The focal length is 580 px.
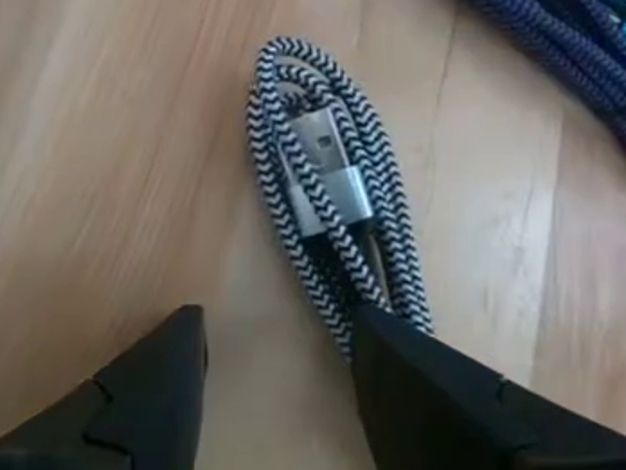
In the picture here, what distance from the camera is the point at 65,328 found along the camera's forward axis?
3.85 inches

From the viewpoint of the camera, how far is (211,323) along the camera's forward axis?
0.370 feet

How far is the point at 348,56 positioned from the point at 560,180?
74 millimetres

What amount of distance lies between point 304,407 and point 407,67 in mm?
85

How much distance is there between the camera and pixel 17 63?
3.87 inches

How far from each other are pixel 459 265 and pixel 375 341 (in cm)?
6.0

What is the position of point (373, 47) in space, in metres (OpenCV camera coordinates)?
(0.014, -0.045, 0.143)

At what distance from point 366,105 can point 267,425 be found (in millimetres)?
68

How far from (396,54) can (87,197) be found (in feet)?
0.28

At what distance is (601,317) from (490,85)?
0.07m

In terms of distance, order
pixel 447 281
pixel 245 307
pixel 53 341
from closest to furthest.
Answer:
pixel 53 341 → pixel 245 307 → pixel 447 281

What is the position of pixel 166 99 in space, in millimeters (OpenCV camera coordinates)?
(-29, -27, 113)

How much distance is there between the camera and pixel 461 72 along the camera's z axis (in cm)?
15.7

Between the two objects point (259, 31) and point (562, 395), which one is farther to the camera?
point (562, 395)

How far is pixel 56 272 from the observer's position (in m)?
0.10

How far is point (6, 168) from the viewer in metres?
0.10

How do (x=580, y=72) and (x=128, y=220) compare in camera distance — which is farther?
(x=580, y=72)

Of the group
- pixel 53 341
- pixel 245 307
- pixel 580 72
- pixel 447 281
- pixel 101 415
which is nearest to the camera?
pixel 101 415

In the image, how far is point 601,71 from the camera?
0.553 ft

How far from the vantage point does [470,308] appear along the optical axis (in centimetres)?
14.9

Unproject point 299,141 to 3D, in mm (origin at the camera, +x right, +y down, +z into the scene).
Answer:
(-3, -18, 114)

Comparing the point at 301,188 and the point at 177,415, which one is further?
the point at 301,188

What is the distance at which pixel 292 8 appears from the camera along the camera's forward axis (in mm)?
132
